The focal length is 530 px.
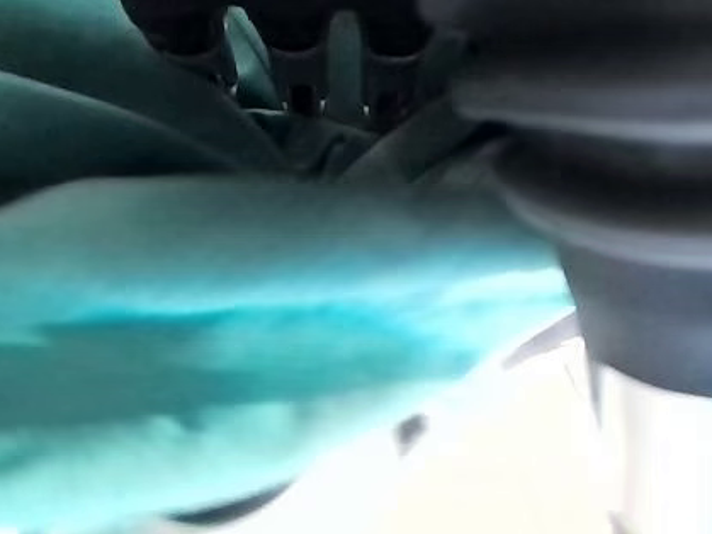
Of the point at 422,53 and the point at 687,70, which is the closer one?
the point at 687,70

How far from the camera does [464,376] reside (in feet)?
0.329

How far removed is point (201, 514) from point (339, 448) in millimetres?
77

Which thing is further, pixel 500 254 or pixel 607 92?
pixel 500 254

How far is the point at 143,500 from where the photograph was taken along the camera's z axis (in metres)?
0.123

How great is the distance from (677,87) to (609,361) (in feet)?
0.117

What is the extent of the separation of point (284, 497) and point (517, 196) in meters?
0.070

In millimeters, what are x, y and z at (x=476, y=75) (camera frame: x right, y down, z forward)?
(18, -29, 79)

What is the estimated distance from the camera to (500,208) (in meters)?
0.094

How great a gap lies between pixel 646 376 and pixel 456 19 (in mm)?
56

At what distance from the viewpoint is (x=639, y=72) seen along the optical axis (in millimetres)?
60

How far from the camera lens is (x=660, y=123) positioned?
62 millimetres

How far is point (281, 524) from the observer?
10.7cm

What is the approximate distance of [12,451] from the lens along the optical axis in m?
0.107

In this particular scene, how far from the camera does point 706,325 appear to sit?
0.205 ft

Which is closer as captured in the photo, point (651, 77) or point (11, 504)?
point (651, 77)

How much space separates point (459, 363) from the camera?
0.101 m

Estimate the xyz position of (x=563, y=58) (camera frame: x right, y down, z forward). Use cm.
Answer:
(2.7, -2.7, 6.7)

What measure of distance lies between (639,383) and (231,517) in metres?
0.088

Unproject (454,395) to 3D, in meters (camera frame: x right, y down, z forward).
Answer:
(0.018, 0.024, 0.101)
